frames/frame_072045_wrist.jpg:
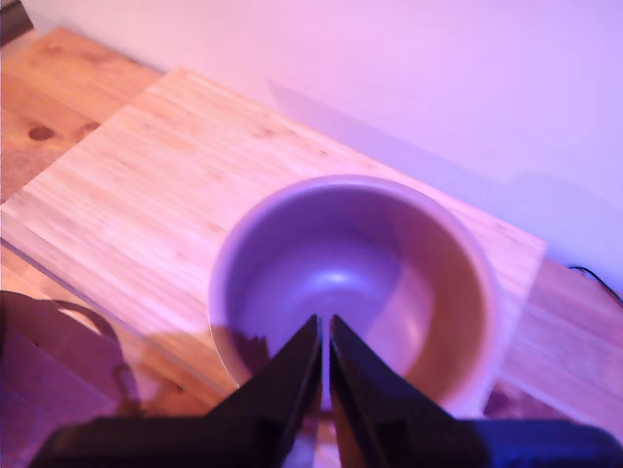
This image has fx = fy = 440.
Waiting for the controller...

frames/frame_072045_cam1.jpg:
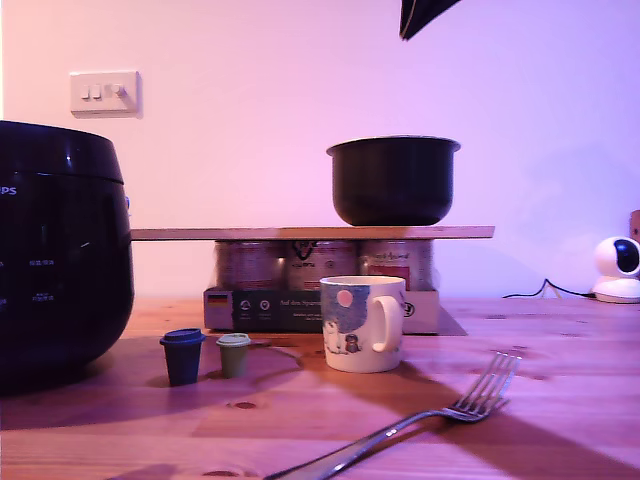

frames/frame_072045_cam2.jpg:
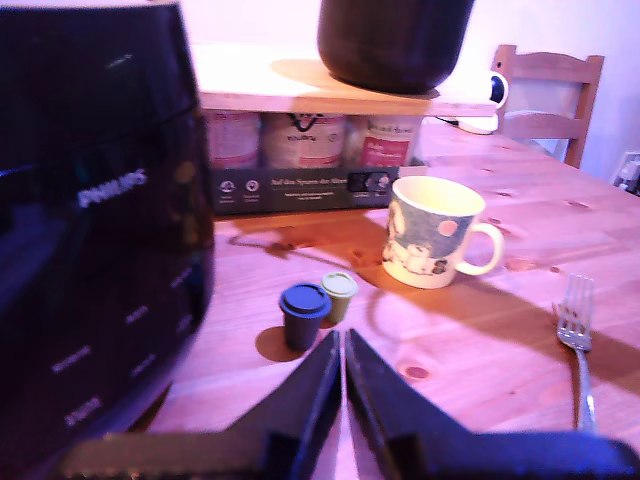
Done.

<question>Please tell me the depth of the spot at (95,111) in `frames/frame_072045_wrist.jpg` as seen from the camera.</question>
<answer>Roughly 0.636m.</answer>
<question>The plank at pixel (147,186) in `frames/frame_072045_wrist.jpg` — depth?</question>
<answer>Roughly 0.444m.</answer>
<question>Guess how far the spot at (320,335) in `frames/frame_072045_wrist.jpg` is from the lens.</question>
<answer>Roughly 0.120m.</answer>
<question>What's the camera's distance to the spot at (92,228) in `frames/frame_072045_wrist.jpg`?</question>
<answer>Roughly 0.413m.</answer>
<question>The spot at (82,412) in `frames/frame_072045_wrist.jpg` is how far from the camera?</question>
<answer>Roughly 0.454m.</answer>
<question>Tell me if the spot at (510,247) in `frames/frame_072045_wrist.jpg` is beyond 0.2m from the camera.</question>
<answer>Yes.</answer>
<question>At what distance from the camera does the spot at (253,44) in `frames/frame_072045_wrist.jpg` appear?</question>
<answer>Roughly 0.564m.</answer>
